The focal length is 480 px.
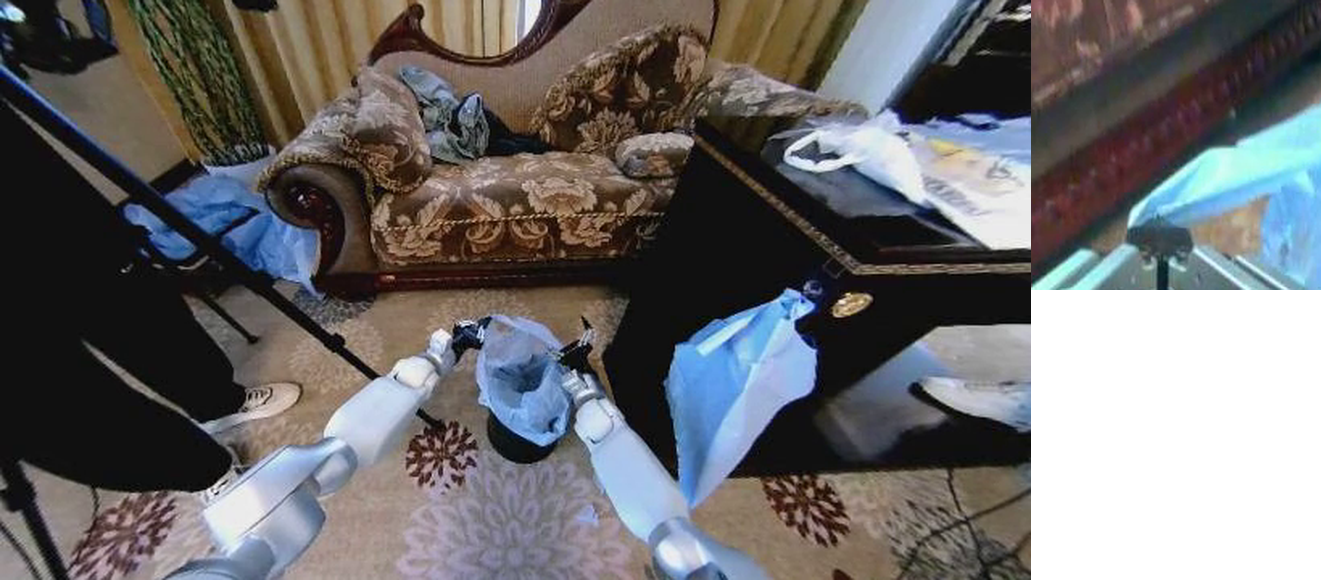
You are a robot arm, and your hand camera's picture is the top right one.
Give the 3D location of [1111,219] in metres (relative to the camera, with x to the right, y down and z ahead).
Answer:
(-0.113, 0.096, 0.845)

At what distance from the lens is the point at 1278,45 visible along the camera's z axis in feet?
3.392

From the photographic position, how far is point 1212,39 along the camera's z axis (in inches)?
35.04

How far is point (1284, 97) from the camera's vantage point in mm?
1139

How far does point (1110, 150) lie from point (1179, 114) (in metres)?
0.153

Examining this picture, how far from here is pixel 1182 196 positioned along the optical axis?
22.2 centimetres

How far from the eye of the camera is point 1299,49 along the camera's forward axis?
3.574 ft

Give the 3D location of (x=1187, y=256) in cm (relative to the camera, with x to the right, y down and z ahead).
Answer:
(0.3, 2.8, 16.7)

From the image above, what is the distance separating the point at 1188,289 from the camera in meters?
0.165

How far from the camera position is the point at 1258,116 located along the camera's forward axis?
42.90 inches

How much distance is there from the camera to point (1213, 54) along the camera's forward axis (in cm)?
90.5

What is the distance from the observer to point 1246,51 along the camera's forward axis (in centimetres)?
96.3

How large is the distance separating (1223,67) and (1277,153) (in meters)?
0.688

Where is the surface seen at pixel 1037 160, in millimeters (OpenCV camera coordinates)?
(-193, 16, 661)
